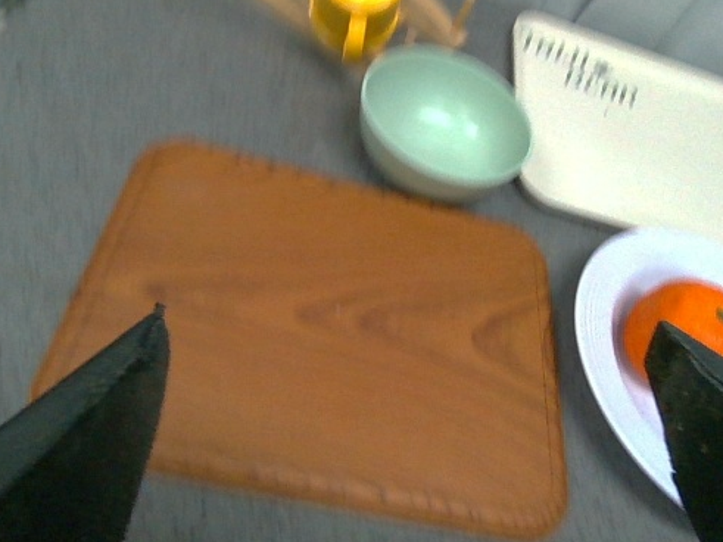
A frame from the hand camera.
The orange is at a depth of 37 cm.
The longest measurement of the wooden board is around 30 cm.
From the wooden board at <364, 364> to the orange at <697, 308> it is 22 cm.
